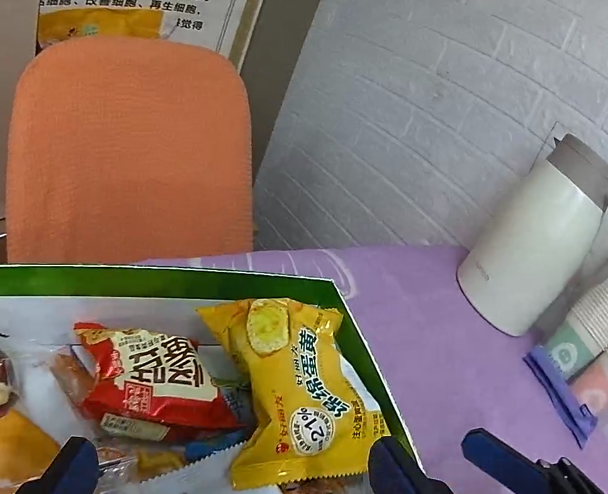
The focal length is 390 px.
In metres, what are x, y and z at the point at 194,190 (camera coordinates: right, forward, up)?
(-0.159, 0.564, 0.088)

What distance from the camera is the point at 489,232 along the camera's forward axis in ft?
1.540

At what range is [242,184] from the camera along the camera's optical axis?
24.10 inches

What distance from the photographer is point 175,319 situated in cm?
23.4

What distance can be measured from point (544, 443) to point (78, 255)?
634mm

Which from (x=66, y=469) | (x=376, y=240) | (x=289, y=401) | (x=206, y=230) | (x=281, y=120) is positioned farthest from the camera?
(x=281, y=120)

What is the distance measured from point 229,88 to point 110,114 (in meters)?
0.184

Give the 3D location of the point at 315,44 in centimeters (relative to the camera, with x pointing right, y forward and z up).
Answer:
(4.8, 85.5, 49.7)

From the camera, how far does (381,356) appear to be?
1.067 ft

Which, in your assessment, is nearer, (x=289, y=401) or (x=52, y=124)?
(x=289, y=401)

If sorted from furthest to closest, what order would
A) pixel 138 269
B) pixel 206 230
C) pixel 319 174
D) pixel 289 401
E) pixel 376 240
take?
pixel 319 174 > pixel 376 240 > pixel 206 230 > pixel 138 269 > pixel 289 401

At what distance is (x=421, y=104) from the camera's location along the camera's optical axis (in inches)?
25.87

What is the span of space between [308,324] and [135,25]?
2.484ft

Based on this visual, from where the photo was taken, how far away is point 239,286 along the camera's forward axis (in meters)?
0.237

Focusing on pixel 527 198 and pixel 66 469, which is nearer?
pixel 66 469

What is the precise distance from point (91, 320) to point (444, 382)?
0.996 ft

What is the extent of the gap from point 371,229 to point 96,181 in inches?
20.28

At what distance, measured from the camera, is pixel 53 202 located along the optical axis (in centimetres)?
43.3

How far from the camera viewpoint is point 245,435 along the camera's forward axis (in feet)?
0.551

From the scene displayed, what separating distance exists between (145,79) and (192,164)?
0.147 m

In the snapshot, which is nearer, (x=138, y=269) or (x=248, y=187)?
(x=138, y=269)

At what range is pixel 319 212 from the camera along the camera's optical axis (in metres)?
0.898

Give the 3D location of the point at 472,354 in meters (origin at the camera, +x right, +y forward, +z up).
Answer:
(0.188, 0.387, -0.106)
